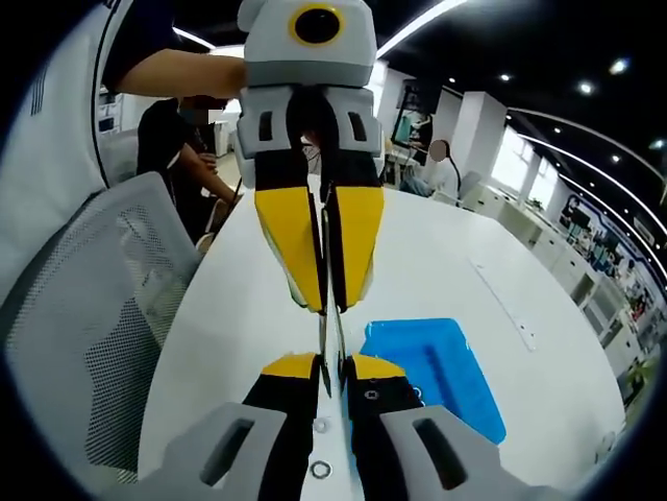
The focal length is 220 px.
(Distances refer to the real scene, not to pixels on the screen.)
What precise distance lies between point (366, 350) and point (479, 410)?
0.494 feet

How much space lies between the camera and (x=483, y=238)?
0.659 meters

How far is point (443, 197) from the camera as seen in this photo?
201.1cm

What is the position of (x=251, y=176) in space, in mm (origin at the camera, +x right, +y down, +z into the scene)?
(-37, -35, 90)

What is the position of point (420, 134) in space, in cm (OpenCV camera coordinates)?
(101.6, -144.8, 220.3)

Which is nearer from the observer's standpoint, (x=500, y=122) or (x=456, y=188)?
(x=456, y=188)

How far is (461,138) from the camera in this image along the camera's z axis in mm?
3305

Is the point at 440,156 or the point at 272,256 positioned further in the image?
the point at 440,156

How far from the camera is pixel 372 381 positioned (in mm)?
79

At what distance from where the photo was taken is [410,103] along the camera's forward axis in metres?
1.590

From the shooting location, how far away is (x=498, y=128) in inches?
112.84

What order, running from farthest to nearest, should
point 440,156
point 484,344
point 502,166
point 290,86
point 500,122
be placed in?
point 502,166, point 500,122, point 440,156, point 484,344, point 290,86

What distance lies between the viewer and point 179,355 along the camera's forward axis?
0.176 meters

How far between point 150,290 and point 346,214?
29.5cm

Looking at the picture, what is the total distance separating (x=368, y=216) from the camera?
0.277 ft

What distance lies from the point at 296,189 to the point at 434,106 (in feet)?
6.536

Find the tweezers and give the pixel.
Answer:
(328, 303)

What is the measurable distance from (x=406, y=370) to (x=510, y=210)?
10.068ft
